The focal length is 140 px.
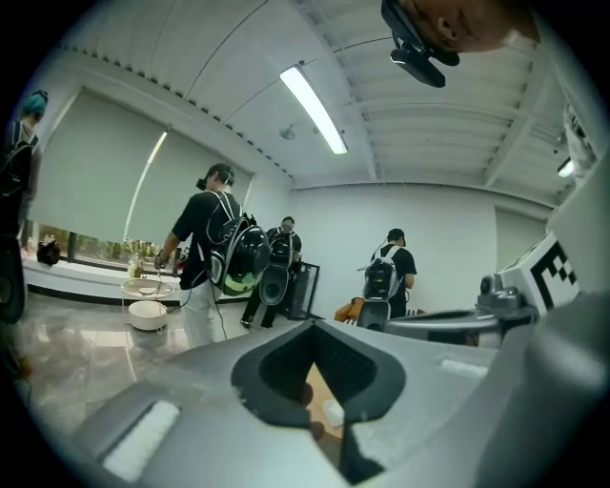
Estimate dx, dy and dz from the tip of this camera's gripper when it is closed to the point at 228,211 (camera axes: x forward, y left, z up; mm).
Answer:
(648, 478, 278)

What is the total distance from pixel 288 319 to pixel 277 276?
1.093 metres

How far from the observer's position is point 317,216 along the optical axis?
2.827 metres

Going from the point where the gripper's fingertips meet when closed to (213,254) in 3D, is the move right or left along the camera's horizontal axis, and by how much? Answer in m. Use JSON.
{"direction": "left", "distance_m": 0.503}

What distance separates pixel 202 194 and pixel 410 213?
2568 mm

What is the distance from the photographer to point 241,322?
1.776 meters

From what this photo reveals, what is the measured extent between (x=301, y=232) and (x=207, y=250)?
2335 millimetres

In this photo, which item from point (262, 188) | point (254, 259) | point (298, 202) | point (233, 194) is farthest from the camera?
point (298, 202)

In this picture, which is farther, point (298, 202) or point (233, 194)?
point (298, 202)

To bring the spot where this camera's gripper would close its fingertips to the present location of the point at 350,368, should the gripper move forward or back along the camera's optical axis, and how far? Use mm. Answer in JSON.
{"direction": "back", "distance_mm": 43}

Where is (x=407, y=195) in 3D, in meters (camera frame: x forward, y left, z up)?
(2.022, -1.610, 0.887)

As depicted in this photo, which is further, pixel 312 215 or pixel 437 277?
pixel 312 215

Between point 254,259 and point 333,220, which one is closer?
point 254,259

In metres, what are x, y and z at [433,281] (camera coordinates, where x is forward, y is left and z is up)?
(1.671, -1.775, -0.459)

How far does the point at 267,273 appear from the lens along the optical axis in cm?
161.5

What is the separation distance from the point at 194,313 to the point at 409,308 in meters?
2.455

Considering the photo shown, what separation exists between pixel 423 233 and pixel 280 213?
2774 millimetres

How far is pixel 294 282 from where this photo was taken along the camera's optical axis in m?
2.403

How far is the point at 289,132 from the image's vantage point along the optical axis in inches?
55.00

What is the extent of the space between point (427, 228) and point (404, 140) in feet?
4.248

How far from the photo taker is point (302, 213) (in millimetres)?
3036

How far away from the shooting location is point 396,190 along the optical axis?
6.939 ft

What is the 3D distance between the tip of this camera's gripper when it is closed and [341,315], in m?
1.839

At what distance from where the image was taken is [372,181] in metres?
2.249

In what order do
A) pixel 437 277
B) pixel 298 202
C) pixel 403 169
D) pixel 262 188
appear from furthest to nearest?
pixel 298 202
pixel 262 188
pixel 403 169
pixel 437 277

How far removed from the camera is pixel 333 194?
2732 millimetres

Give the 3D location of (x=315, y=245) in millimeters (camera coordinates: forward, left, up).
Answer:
(2757, -109, 81)
